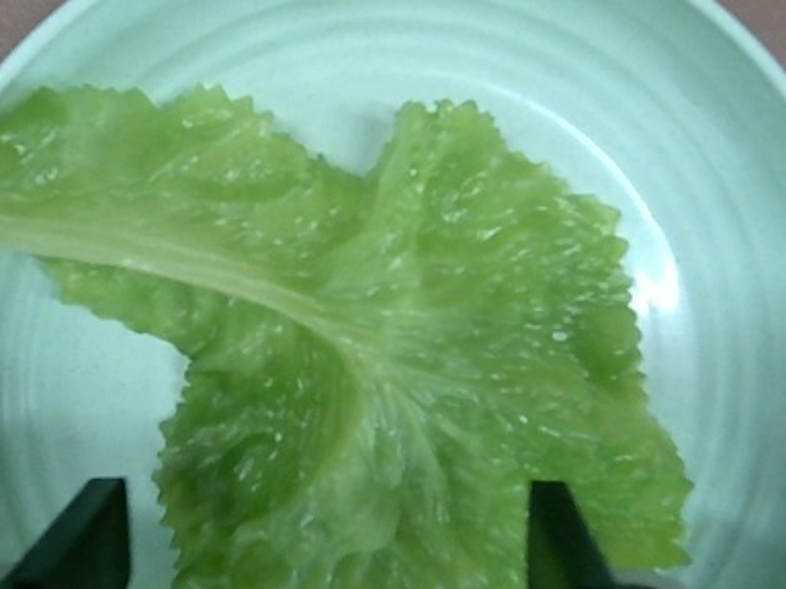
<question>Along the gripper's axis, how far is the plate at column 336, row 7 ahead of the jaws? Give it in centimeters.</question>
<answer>0.9 centimeters</answer>
